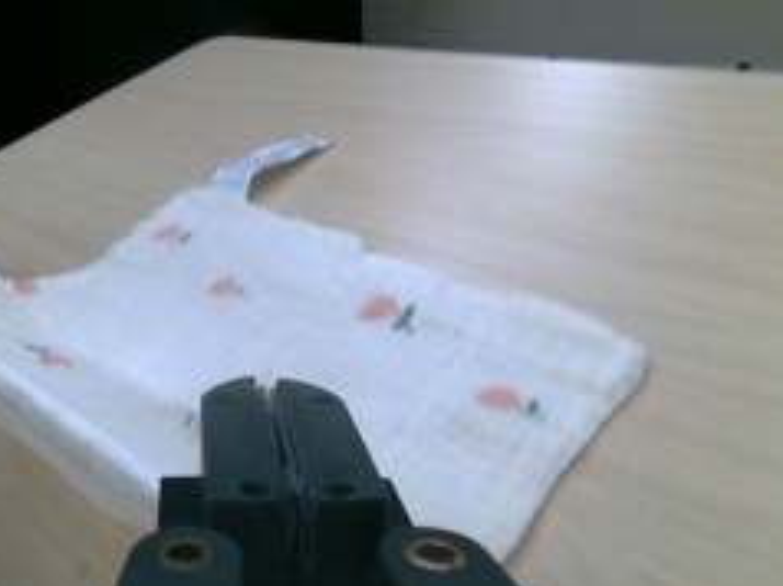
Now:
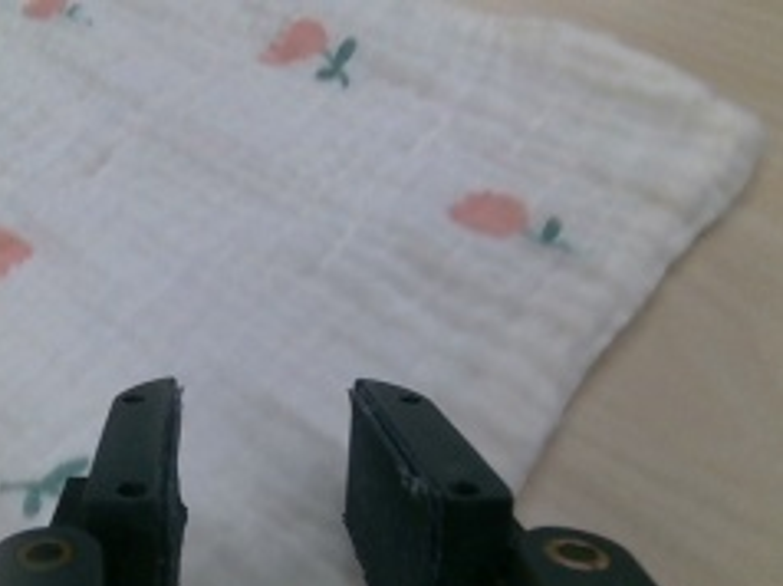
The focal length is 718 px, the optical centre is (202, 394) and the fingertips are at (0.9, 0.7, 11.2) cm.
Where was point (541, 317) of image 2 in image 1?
[529, 451]
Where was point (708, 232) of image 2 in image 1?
[622, 405]
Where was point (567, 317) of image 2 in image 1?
[544, 450]
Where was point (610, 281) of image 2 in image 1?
[567, 432]
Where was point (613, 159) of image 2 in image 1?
[566, 369]
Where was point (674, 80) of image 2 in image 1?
[596, 327]
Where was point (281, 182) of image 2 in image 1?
[378, 385]
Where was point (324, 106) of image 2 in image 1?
[398, 343]
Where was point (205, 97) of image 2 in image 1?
[327, 340]
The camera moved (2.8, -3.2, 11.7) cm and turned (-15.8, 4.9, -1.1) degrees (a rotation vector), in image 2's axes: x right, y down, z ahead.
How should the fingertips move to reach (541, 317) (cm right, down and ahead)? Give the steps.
Match in image 1: (529, 451)
Lens distortion: small
Without the rotation = (529, 451) rotated by (15.8, -4.9, 1.1) degrees = (462, 258)
Shift in x = 462 - 541 = -79 px
Pixels from centre = 462 - 202 = 260 px
Depth = (focal length · move right - pixels from centre · move ahead) / shift = (718 · 2.8 - 260 · 11.7) / (-79) = (2010.4 - 3042) / (-79) = -1031.6 / (-79) = 13.1 cm
Right of the camera = (x - centre x) · depth / focal length = (541 - 202) · 13.1 / 718 = 6.2 cm
Down from the camera = (y - centre y) · depth / focal length = (317 - 394) · 13.1 / 718 = -1.4 cm
Offset = (right, down, depth) - fingertips = (6.2, -1.4, 13.1) - (0.9, 0.7, 11.2) = (5.3, -2.1, 1.9) cm
Would the fingertips close on that exact spot? no
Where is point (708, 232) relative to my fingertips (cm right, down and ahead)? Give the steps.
Match in image 1: (622, 405)
Lens distortion: small
Without the rotation = (622, 405) rotated by (15.8, -4.9, 1.1) degrees = (557, 214)
Shift in x = 557 - 708 = -151 px
Pixels from centre = 557 - 202 = 355 px
Depth = (focal length · move right - pixels from centre · move ahead) / shift = (718 · 2.8 - 355 · 11.7) / (-151) = (2010.4 - 4153.5) / (-151) = -2143.1 / (-151) = 14.2 cm
Right of the camera = (x - centre x) · depth / focal length = (708 - 202) · 14.2 / 718 = 10.0 cm
Down from the camera = (y - centre y) · depth / focal length = (232 - 394) · 14.2 / 718 = -3.2 cm
Offset = (right, down, depth) - fingertips = (10.0, -3.2, 14.2) - (0.9, 0.7, 11.2) = (9.1, -3.9, 3.0) cm
Would the fingertips close on that exact spot? no
